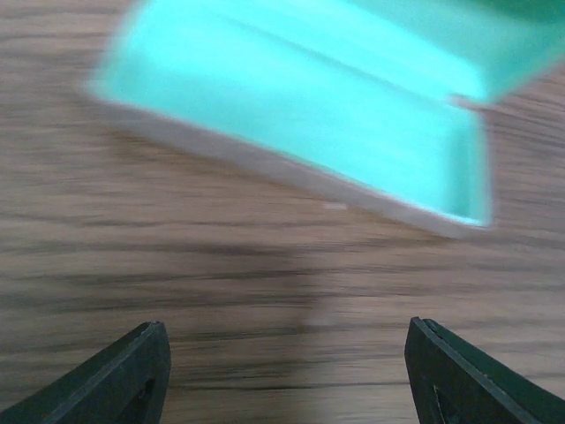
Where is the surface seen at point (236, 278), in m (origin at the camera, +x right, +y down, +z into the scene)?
(-0.018, 0.023, 0.124)

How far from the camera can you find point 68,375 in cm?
6.4

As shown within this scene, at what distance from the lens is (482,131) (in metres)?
0.19

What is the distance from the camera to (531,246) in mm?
171

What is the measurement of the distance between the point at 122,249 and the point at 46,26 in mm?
98

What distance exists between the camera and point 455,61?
157 mm

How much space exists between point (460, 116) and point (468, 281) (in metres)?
0.08

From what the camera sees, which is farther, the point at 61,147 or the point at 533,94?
the point at 533,94

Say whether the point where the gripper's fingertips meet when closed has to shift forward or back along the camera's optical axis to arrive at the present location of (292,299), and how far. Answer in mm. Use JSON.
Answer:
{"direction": "forward", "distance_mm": 32}

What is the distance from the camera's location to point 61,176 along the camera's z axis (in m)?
0.12

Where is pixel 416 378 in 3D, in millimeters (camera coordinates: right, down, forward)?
(33, 41, 86)

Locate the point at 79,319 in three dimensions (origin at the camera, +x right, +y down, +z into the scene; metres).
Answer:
(-0.064, 0.032, 0.106)

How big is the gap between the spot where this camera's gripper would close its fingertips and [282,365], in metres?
0.03

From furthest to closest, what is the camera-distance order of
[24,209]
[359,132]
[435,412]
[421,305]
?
[359,132]
[421,305]
[24,209]
[435,412]

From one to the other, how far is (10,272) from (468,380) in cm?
12.6

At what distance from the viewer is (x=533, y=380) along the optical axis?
14.4 centimetres

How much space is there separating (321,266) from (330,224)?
0.02 meters

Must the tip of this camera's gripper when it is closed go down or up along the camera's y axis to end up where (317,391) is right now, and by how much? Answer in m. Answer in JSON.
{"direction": "down", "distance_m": 0.026}

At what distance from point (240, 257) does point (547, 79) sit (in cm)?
24.1

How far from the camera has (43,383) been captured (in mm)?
98

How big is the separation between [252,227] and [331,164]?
46 mm

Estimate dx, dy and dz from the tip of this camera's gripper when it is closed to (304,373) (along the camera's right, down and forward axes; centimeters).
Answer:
(0.6, 2.0, 2.4)

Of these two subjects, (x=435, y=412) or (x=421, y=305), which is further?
(x=421, y=305)

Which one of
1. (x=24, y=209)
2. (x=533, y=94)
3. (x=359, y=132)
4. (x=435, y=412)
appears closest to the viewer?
(x=435, y=412)

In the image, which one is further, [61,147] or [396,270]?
[396,270]

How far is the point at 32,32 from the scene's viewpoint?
0.13m

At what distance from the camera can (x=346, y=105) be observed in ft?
0.54
